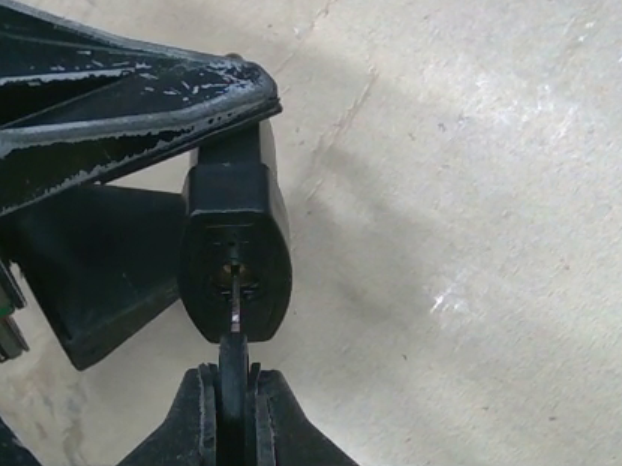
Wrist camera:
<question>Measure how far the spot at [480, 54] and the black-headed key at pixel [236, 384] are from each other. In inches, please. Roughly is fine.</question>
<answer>I get 7 in.</answer>
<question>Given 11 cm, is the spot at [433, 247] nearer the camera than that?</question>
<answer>No</answer>
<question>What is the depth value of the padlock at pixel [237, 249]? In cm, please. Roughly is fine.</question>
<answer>Looks like 16 cm.</answer>
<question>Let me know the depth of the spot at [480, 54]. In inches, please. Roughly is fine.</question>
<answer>Maybe 10 in.</answer>
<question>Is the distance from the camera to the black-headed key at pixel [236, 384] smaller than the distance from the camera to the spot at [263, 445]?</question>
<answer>No</answer>
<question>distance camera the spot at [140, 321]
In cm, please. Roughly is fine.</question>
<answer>Close to 20 cm.</answer>
